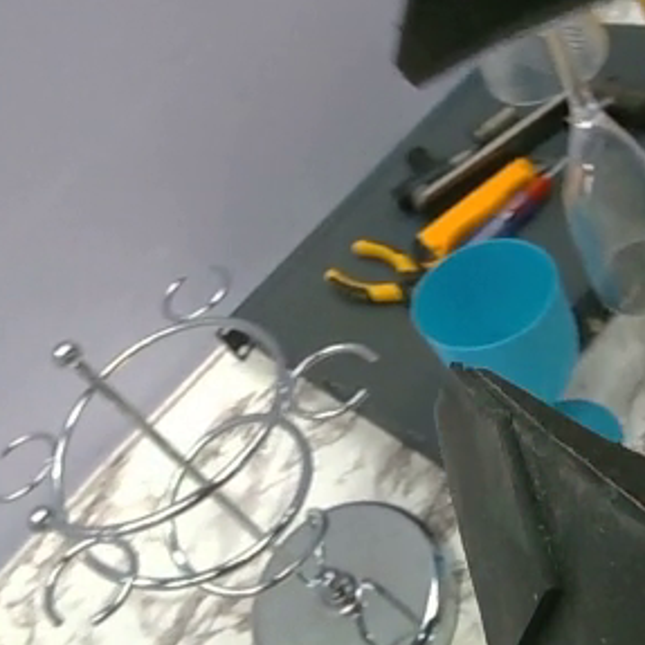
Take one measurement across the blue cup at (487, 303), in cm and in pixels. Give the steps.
Actual span ≈ 9.5 cm
Edges: (423, 279), (579, 338)
Span in pixels = √((579 - 423)² + (338 - 279)²) = 167 px
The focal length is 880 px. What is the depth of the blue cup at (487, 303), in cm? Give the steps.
Depth = focal length · actual span / span in pixels = 880 · 9.5 / 167 = 50.1 cm
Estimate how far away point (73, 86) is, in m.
0.73
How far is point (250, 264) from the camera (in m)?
0.87
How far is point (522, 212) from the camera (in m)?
0.70
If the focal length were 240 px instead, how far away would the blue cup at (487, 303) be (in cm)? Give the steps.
Depth = focal length · actual span / span in pixels = 240 · 9.5 / 167 = 13.7 cm
